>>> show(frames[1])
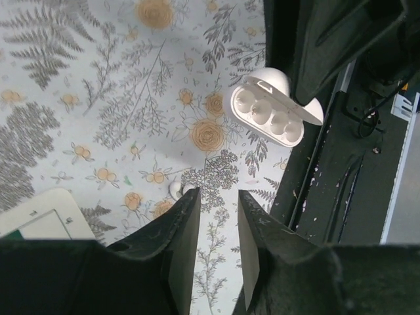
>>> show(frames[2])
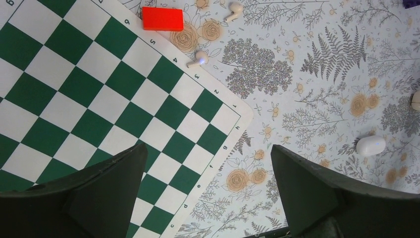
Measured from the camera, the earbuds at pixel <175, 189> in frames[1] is 32.6 centimetres away.
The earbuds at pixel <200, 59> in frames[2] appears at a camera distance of 29.1 centimetres.
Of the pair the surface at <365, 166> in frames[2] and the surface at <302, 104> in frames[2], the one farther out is the surface at <365, 166> in frames[2].
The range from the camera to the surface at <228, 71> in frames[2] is 32.0 centimetres.
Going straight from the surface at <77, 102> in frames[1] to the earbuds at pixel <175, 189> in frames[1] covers 14.9 centimetres.
